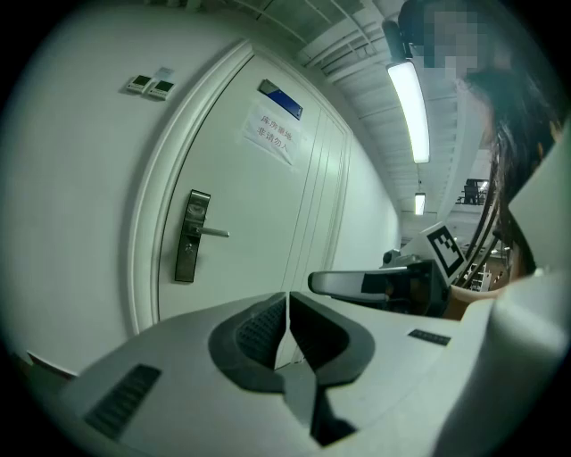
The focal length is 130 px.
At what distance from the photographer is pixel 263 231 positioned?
60.6 centimetres

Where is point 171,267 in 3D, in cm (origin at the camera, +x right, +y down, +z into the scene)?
(-39.9, 13.7, 37.9)

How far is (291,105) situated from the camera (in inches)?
24.98

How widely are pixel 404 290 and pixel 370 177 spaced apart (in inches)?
67.59

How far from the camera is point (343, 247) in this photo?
1043 mm

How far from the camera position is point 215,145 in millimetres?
441

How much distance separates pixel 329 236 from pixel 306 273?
0.307 m

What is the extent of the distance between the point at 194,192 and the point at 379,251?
7.571ft

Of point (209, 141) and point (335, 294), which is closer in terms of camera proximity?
point (335, 294)

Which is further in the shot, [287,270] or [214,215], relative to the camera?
[287,270]

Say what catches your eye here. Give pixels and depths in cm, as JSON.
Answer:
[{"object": "lock plate", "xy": [192, 236], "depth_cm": 41.6}, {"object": "paper notice", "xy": [269, 131], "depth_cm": 57.5}]

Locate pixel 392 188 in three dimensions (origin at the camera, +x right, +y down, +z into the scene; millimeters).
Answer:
(2138, -798, 2244)

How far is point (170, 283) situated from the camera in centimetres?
37.6

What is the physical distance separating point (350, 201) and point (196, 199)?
1.087m

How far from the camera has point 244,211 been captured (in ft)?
1.786

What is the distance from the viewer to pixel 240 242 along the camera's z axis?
543 mm

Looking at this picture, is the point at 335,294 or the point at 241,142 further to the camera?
the point at 241,142

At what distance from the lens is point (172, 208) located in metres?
0.376
